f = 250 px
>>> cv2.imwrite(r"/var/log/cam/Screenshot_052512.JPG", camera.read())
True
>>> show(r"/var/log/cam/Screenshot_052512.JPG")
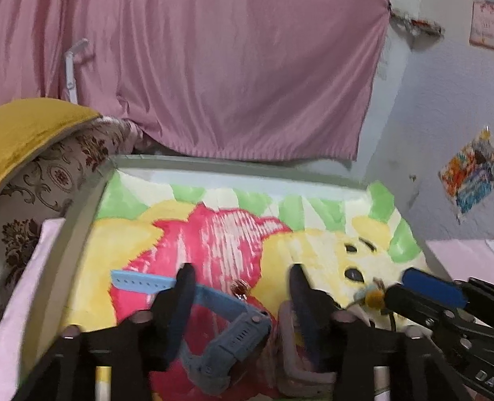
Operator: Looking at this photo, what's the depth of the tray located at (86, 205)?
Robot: I'd estimate 7.4 inches.
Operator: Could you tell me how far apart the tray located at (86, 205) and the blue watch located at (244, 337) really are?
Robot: It's about 6.9 inches.
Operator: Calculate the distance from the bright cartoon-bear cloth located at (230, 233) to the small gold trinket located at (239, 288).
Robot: Just about 2.4 inches.
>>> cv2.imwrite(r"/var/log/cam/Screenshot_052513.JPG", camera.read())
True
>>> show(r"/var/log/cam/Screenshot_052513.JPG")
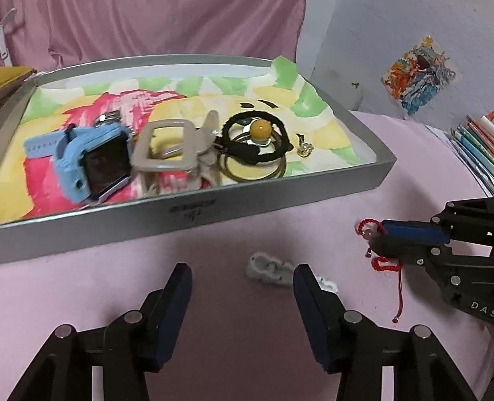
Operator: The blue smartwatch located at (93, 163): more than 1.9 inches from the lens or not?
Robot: yes
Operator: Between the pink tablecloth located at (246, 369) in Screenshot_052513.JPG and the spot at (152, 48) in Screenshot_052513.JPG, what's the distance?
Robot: The distance is about 51.0 inches.
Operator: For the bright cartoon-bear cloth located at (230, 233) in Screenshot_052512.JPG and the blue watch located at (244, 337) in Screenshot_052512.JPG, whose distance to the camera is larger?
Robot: The bright cartoon-bear cloth, I'd say.
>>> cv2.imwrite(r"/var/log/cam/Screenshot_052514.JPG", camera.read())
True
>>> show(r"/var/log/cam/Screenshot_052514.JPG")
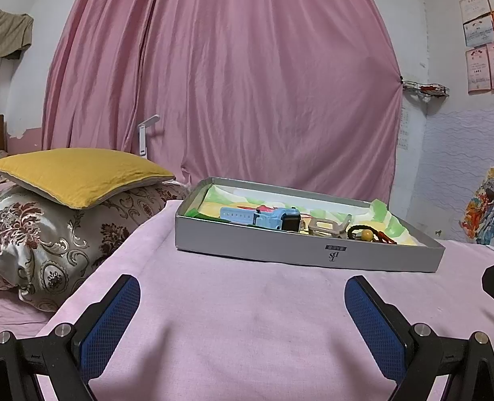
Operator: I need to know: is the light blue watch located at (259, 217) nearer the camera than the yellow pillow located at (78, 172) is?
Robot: yes
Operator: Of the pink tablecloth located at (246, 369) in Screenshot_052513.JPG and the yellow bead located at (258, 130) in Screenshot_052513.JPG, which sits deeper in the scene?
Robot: The farther one is the yellow bead.
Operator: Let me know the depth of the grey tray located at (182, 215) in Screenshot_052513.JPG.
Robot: It's roughly 5.0 inches from the lens.
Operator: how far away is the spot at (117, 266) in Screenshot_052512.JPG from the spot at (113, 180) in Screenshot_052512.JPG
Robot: ~4.3 inches
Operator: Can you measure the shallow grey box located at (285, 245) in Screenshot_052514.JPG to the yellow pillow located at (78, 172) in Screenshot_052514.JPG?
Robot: 19.4 inches or so.
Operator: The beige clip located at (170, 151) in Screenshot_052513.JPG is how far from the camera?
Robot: About 7.0 inches.
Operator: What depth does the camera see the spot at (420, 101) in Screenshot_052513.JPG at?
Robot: About 31.7 inches.
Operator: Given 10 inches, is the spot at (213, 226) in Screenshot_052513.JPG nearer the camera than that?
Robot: yes
